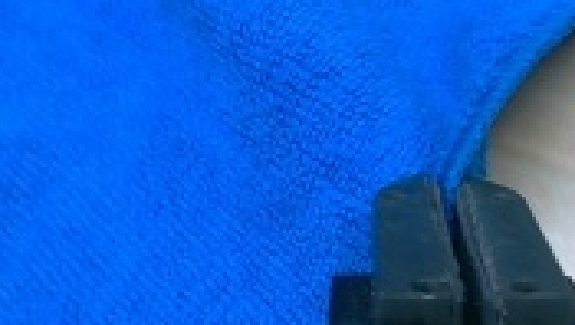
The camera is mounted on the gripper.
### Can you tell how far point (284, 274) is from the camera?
It's 12.4 cm away.

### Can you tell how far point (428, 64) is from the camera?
It's 13.2 cm away.

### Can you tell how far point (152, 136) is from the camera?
It's 15.3 cm away.

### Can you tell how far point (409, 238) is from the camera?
It's 8.7 cm away.

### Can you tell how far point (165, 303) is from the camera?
It's 12.8 cm away.

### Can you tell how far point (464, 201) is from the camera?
It's 9.7 cm away.

